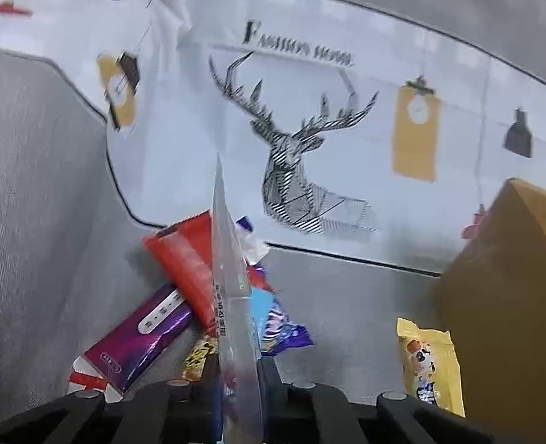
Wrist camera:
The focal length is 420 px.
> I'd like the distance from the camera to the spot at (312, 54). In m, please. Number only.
0.463
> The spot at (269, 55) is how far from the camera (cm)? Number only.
45.6
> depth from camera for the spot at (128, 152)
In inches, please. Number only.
12.8
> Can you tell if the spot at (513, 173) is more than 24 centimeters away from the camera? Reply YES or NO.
YES
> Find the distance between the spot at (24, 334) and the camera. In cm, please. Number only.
17.0
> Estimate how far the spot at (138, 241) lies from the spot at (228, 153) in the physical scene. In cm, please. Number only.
15.0
